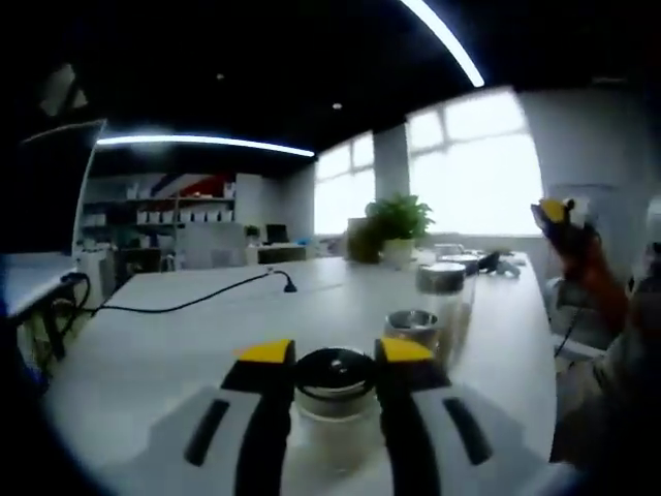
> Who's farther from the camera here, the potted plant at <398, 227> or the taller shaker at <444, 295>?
the potted plant
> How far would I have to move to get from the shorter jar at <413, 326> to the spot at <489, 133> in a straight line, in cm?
~283.8 centimeters
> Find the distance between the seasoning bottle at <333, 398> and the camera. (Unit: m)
~0.093 meters
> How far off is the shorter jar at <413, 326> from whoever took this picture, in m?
~0.156 meters
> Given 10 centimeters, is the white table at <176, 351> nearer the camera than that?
no
